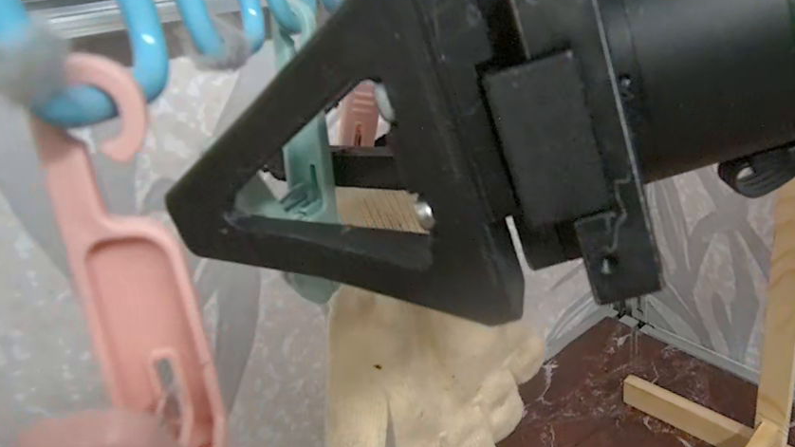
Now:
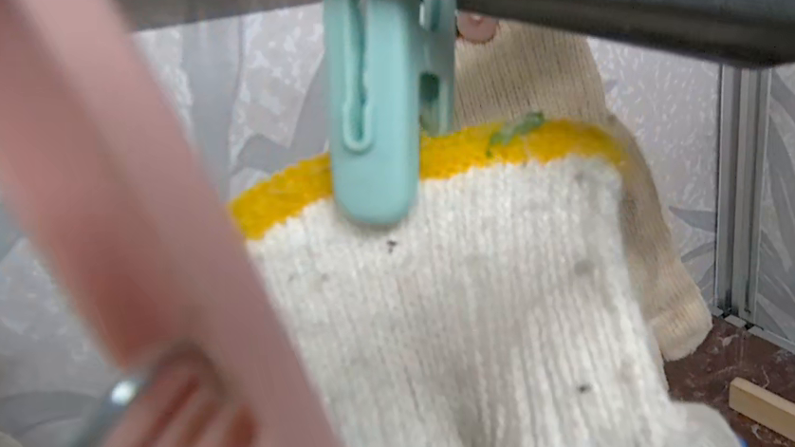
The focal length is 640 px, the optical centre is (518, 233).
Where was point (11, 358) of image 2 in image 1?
out of view
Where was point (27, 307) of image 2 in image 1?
out of view
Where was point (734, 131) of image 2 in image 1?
hidden
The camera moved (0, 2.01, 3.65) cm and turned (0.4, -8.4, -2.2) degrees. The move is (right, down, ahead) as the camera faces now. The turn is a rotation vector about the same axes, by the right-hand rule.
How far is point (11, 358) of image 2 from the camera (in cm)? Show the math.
Match in image 1: out of view, so can't triangulate
Estimated depth: about 35.1 cm
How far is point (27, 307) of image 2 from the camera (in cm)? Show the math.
Match in image 1: out of view, so can't triangulate
Estimated depth: about 34.9 cm
